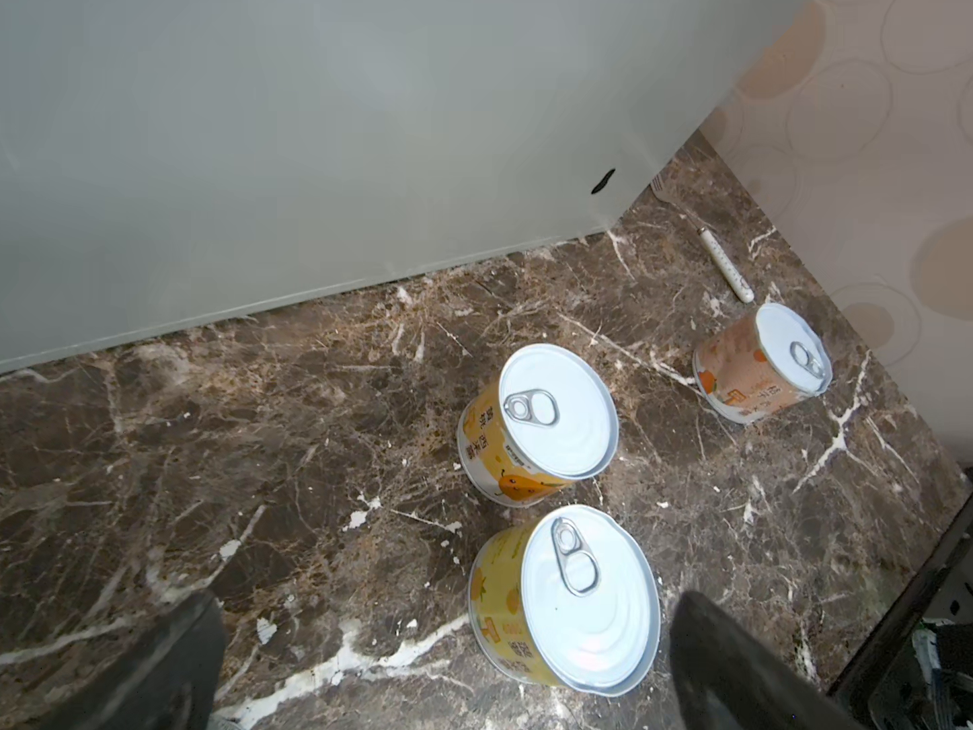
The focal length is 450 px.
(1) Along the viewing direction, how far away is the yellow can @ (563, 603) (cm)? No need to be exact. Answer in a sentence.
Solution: The camera is 20 centimeters from the yellow can @ (563, 603).
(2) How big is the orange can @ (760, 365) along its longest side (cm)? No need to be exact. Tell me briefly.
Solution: About 10 centimeters, I think.
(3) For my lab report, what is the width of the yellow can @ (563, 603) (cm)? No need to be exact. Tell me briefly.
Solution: Somewhere near 9 centimeters.
